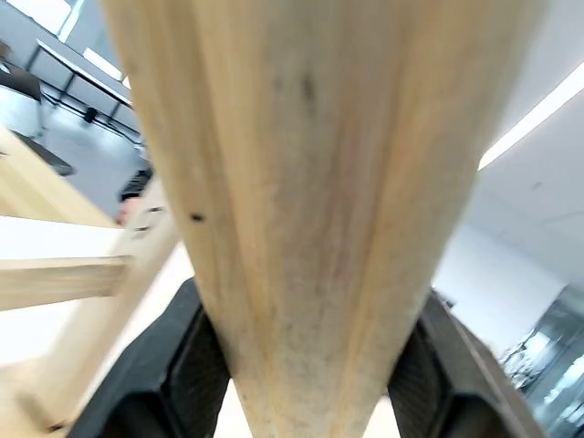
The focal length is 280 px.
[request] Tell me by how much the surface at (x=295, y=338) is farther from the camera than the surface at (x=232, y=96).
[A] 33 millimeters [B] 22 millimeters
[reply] [B] 22 millimeters
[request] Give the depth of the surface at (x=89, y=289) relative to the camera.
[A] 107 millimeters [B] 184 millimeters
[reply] [B] 184 millimeters
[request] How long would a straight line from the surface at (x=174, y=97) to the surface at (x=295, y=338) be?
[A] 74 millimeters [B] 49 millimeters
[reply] [B] 49 millimeters
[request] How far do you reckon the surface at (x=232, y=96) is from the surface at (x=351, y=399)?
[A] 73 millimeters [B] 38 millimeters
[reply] [A] 73 millimeters
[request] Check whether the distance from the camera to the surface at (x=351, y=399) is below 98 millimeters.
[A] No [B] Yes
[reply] [B] Yes
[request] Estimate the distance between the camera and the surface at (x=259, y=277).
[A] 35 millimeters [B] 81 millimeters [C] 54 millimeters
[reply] [C] 54 millimeters
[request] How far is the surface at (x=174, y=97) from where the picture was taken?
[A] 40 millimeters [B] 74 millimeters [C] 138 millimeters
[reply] [A] 40 millimeters
